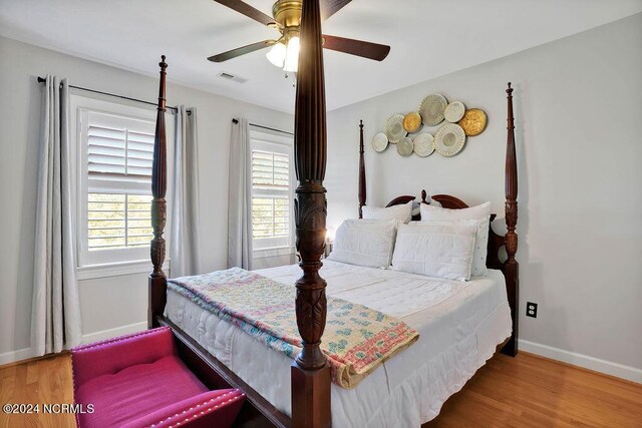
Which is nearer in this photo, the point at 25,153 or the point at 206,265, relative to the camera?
the point at 25,153

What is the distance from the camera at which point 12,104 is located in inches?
94.6

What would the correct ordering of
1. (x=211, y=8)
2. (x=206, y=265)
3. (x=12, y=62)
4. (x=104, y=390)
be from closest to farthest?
(x=104, y=390), (x=211, y=8), (x=12, y=62), (x=206, y=265)

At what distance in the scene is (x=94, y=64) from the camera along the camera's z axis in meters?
2.77

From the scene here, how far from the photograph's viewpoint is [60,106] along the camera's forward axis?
2545mm

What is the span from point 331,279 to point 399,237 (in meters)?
0.76

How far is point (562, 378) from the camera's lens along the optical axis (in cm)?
221

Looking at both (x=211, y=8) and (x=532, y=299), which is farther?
(x=532, y=299)

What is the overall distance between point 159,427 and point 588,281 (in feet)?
9.51

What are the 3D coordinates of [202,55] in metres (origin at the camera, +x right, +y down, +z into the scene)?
(-1.04, -1.39, 2.70)

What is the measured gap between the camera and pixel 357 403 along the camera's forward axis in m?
1.11

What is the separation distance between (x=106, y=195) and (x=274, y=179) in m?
1.92

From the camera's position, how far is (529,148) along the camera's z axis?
261cm

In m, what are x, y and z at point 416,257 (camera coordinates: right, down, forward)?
(0.79, 0.36, 2.53)

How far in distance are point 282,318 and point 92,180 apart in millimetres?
2437

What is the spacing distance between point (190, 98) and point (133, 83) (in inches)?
21.4

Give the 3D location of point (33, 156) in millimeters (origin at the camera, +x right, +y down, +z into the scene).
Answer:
(-2331, -464, 2490)

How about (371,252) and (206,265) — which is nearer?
(371,252)

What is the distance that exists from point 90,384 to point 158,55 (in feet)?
8.36

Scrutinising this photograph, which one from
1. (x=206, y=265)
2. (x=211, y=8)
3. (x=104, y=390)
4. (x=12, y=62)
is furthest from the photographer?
(x=206, y=265)

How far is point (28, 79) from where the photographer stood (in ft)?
8.09

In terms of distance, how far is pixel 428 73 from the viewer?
10.0 feet

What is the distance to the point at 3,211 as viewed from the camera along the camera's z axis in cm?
237
